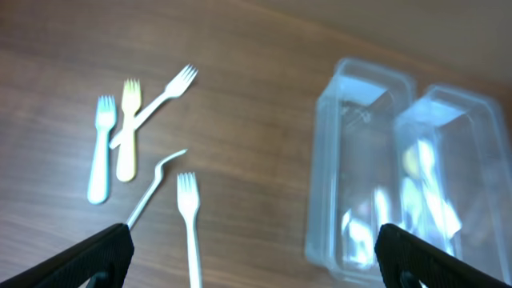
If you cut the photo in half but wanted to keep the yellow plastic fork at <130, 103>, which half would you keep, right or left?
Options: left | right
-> left
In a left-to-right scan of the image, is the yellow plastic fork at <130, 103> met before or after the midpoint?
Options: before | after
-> before
